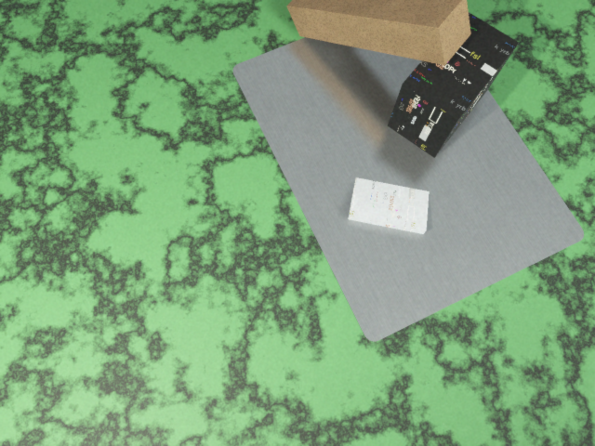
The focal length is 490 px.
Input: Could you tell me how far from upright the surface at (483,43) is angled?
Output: 90 degrees
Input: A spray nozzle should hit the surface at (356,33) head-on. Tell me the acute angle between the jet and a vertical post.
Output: 90 degrees
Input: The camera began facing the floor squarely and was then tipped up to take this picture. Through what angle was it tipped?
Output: 18 degrees
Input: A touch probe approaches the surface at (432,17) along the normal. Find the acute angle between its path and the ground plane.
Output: 62 degrees
